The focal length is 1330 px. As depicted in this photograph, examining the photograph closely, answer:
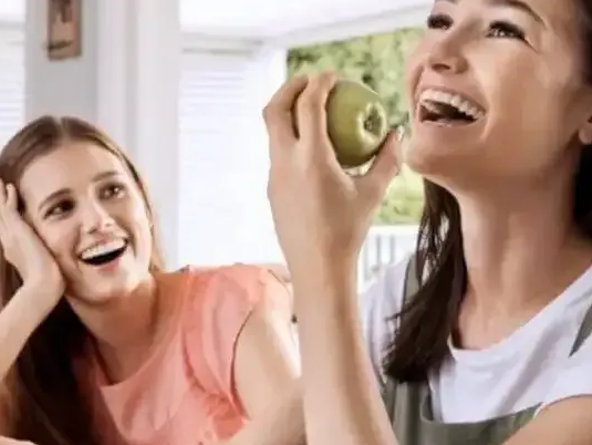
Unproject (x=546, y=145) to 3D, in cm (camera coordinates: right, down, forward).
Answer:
(20, -6, 105)

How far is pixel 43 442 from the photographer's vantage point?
171 cm

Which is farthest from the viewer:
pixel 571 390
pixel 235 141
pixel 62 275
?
pixel 235 141

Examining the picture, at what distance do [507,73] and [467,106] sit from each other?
0.13 ft

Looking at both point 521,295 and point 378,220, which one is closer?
point 521,295

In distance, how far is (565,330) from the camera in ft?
3.50

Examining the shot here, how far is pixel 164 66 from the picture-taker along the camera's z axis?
2.56 meters

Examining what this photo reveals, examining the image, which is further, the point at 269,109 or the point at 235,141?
the point at 235,141

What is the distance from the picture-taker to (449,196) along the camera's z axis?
1.23 meters

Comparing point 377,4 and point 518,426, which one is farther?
point 377,4

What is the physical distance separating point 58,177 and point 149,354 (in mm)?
265

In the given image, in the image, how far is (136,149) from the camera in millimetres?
2534

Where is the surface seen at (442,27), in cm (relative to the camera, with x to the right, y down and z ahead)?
(12, -16, 109)

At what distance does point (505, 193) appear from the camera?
1.08 metres

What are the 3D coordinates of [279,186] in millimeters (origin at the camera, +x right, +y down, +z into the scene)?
(-13, -27, 1010)

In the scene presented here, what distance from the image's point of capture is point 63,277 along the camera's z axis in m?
1.77

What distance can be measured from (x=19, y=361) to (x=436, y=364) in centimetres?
78

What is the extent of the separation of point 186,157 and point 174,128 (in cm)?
388

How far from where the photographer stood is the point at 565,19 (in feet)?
3.39

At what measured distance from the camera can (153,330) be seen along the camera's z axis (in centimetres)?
180

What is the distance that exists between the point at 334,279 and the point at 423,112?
16 centimetres

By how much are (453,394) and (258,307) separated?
610mm

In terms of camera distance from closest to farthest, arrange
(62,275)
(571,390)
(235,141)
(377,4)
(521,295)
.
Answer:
1. (571,390)
2. (521,295)
3. (62,275)
4. (377,4)
5. (235,141)
